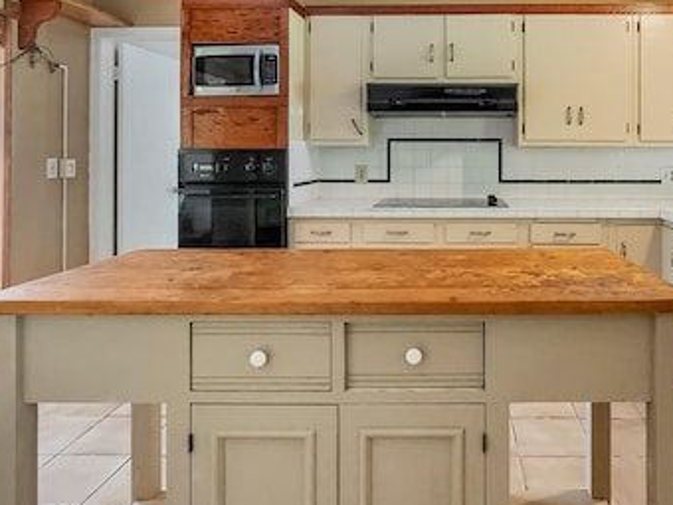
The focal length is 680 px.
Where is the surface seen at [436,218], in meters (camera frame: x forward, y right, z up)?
(3.68, 0.55, 0.18)

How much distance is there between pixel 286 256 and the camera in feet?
6.53

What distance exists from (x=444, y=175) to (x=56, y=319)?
3095 mm

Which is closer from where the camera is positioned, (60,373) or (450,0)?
(60,373)

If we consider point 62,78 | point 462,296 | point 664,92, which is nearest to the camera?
point 462,296

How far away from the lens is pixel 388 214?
12.2 ft

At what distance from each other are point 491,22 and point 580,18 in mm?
523

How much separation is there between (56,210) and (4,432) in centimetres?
313

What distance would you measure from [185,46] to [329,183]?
115 centimetres

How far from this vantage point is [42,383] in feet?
4.90

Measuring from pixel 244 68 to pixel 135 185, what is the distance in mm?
1308

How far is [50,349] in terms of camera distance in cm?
148

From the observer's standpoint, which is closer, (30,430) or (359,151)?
(30,430)

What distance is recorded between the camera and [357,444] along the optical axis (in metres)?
1.38

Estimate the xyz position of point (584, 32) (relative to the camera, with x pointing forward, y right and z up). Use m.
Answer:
(3.75, 1.45, 1.28)

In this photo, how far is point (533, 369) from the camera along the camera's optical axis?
4.34 ft

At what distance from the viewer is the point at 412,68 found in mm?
3931

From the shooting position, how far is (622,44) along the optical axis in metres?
3.72

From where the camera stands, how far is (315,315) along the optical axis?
4.48 feet

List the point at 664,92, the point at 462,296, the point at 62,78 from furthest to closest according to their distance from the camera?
the point at 62,78
the point at 664,92
the point at 462,296

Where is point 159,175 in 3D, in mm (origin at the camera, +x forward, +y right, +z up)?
(4795, -1157, 521)

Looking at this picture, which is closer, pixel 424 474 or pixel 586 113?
pixel 424 474

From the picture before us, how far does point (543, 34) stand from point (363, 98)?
1123 millimetres
